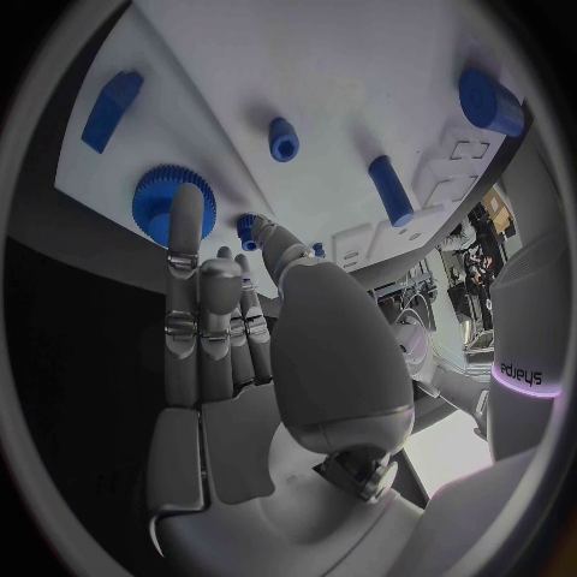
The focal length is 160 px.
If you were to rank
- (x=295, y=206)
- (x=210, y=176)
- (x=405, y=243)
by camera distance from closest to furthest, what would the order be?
(x=210, y=176) → (x=295, y=206) → (x=405, y=243)

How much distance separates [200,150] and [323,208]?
0.339ft

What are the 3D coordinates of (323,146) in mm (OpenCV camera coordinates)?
(22, -64, 76)

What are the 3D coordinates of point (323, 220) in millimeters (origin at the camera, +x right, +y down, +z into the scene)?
(40, -55, 156)

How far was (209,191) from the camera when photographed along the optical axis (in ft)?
0.32

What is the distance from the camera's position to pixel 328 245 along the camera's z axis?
212 mm

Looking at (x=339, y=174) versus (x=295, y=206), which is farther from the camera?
(x=295, y=206)

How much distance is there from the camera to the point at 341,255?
232mm

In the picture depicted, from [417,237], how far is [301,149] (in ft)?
0.88

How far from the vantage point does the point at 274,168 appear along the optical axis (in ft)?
0.28

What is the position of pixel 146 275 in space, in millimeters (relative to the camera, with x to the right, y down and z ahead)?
(-189, -13, 173)

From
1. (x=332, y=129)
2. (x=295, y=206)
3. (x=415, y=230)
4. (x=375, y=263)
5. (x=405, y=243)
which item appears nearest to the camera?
(x=332, y=129)

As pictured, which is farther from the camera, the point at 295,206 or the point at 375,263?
the point at 375,263

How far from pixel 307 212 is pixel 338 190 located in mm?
33

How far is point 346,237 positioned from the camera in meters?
0.19

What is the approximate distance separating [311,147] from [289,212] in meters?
0.06

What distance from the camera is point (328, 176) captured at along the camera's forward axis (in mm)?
97

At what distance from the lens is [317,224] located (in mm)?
160

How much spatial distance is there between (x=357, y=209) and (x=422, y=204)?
2.88 inches

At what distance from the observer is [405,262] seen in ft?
1.32

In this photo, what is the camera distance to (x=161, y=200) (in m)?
0.08

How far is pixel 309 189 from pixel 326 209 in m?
0.03

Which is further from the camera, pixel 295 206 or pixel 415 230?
pixel 415 230
